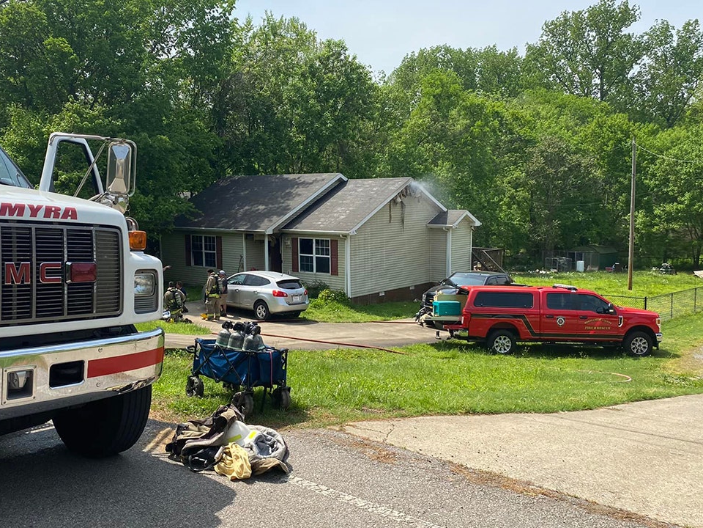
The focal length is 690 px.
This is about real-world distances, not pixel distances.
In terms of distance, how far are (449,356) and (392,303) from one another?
10.3 m

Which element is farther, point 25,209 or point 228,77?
point 228,77

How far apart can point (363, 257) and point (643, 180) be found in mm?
34065

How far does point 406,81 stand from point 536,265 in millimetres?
31973

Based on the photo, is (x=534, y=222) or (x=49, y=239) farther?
(x=534, y=222)

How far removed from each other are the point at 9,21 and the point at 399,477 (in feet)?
84.9

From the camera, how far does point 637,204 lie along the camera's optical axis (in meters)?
51.6

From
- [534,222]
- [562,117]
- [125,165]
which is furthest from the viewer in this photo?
[562,117]

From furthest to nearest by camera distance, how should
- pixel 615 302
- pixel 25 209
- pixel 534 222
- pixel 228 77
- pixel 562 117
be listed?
pixel 562 117 > pixel 534 222 > pixel 228 77 > pixel 615 302 > pixel 25 209

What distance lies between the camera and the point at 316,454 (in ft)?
20.5

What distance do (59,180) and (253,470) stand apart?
765 inches

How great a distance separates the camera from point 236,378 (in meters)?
7.68

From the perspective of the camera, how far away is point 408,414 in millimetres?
8027

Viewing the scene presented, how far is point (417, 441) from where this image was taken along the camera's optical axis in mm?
6814

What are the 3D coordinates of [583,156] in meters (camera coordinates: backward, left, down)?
(-49.48, -16.40, -7.60)

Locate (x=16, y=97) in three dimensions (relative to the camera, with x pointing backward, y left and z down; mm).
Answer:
(-26306, 13063, -6469)

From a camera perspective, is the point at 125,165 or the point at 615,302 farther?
the point at 615,302

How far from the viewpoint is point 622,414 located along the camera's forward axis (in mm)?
9712

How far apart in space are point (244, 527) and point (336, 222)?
799 inches

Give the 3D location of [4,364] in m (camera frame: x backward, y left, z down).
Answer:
(-4.09, 2.10, 0.61)

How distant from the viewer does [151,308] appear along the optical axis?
529 centimetres

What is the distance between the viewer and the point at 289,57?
1596 inches

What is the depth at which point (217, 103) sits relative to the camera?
3620cm
